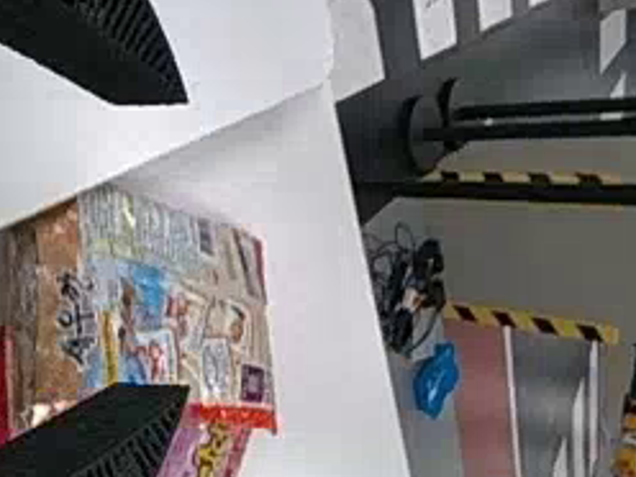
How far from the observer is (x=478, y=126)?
213.7 centimetres

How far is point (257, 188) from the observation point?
1.727 ft

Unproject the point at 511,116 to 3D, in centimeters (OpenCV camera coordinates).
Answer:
(87.9, -55.5, 244.7)

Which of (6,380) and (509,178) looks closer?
(6,380)

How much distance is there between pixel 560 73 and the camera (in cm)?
420.6

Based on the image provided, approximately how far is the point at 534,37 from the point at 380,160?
2.176 m

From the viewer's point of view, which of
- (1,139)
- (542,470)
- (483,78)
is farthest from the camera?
(542,470)

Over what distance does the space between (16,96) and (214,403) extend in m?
0.225

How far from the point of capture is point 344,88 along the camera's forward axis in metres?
1.868

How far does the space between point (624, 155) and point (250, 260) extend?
93.96 inches

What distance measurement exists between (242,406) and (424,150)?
2001mm

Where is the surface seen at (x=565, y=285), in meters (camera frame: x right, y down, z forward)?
(1.022, 0.196, 2.200)

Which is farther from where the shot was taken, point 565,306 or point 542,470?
point 542,470

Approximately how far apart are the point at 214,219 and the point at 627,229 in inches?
77.06

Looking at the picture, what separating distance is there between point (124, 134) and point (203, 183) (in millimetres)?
116

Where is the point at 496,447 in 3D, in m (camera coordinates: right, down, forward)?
(1.175, 1.382, 3.551)

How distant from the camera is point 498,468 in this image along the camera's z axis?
3656 mm

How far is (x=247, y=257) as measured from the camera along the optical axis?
0.483 meters

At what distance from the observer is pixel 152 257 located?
0.381m

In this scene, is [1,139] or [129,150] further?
[129,150]

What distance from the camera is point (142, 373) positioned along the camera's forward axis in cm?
34.3

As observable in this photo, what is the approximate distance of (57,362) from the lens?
304 millimetres

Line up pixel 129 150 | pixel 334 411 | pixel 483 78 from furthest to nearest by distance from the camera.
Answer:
pixel 483 78, pixel 334 411, pixel 129 150
